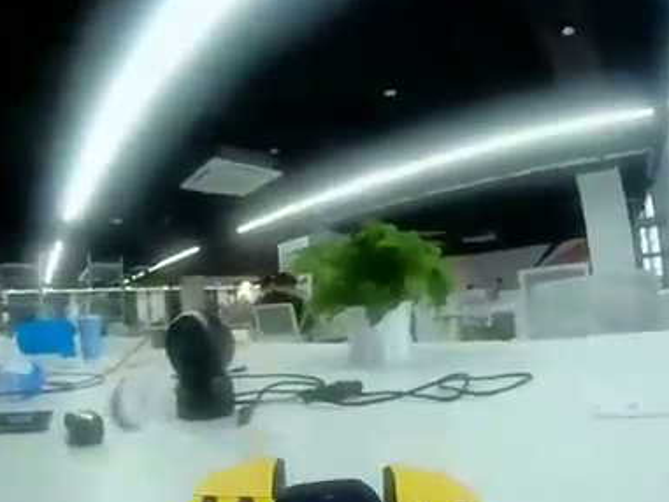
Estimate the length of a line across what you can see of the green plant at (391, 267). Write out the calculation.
True size ≈ 28.0 cm
Edge pixels: (312, 288), (441, 254)
Size in the image = √((441 - 312)² + (288 - 254)²) = 133 px
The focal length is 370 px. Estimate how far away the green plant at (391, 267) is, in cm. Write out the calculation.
Distance from the camera = focal length × true size / size in the image = 370 × 28.0 / 133 = 77.9 cm
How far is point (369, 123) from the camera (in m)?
3.141
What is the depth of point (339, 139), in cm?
337.1
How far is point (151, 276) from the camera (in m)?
4.760
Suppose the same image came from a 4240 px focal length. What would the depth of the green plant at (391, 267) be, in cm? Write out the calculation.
Distance from the camera = focal length × true size / size in the image = 4240 × 28.0 / 133 = 892.6 cm
